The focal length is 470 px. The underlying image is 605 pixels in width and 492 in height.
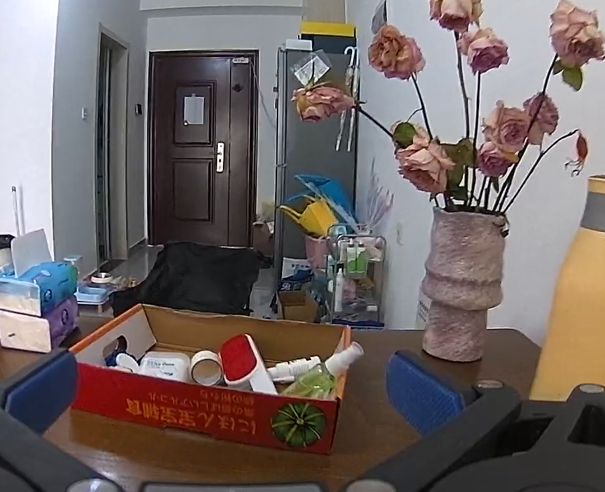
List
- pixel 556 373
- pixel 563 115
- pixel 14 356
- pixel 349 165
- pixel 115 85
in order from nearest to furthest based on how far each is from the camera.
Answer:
pixel 556 373, pixel 14 356, pixel 563 115, pixel 349 165, pixel 115 85

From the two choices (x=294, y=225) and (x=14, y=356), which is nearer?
(x=14, y=356)

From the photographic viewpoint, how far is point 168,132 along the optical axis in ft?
15.788

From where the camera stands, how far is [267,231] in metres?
4.606

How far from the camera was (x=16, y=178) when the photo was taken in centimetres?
266.8

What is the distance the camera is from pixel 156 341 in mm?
728

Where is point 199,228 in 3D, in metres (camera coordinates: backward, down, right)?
(-5.033, -0.189, -1.112)

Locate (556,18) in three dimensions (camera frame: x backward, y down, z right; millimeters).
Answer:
(-482, -276, 328)

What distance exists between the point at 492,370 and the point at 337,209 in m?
2.024

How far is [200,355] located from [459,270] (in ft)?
1.314

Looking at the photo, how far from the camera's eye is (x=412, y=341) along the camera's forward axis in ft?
2.692

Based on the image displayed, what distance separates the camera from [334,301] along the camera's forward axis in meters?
2.326

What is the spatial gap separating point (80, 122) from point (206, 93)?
1.870 metres

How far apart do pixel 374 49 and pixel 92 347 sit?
0.540m

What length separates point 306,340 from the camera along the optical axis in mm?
695

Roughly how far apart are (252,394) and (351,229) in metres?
2.174

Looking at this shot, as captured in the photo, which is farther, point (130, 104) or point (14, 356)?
point (130, 104)

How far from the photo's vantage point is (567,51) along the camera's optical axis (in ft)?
1.584

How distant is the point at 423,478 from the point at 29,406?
84mm

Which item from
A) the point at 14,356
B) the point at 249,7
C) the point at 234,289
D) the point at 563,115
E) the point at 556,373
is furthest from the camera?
the point at 249,7

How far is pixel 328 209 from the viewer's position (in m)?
2.884

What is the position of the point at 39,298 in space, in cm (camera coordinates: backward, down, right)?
(-63.4, 8.1, -39.3)

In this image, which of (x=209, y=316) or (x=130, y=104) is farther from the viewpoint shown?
(x=130, y=104)
